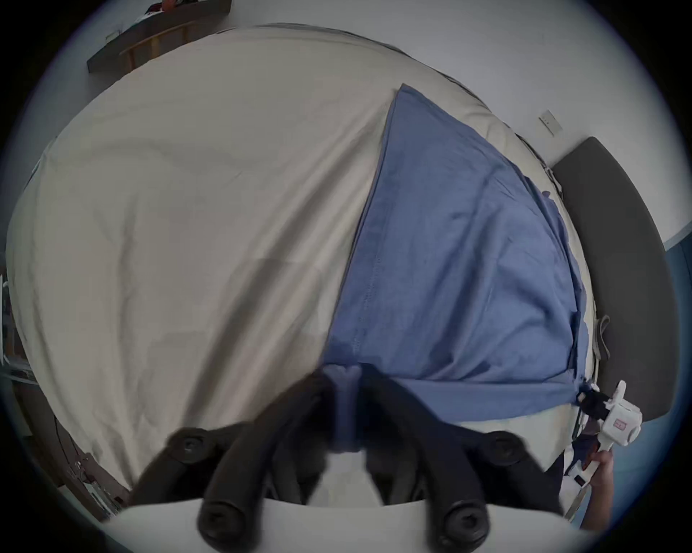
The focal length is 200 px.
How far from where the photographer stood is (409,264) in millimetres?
159

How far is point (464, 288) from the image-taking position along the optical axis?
0.169 m

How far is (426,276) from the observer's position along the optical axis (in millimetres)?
159

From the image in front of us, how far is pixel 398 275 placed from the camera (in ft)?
0.515

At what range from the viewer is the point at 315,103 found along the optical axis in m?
0.181

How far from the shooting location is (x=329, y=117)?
17.9 centimetres

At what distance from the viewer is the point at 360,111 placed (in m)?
0.194

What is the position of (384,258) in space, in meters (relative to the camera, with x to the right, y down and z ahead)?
(0.029, -0.014, 0.156)

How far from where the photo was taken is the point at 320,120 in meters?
0.175

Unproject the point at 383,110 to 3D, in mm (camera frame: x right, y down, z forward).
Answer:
(48, -218, 206)

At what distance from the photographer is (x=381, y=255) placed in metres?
0.156

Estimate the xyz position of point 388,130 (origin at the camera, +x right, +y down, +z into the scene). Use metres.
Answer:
(0.049, -0.170, 0.194)
